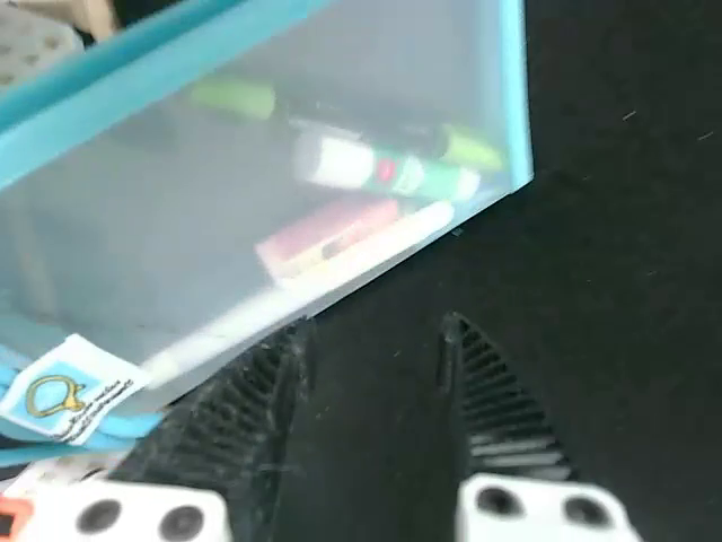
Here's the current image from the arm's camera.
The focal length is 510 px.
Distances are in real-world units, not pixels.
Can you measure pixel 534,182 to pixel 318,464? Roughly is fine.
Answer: 172 millimetres.
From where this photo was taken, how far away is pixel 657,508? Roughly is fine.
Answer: 283 millimetres.
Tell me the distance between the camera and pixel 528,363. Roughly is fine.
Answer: 260 millimetres.
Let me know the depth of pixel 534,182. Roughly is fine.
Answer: 258 millimetres.
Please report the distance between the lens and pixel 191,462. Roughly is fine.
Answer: 88 millimetres.
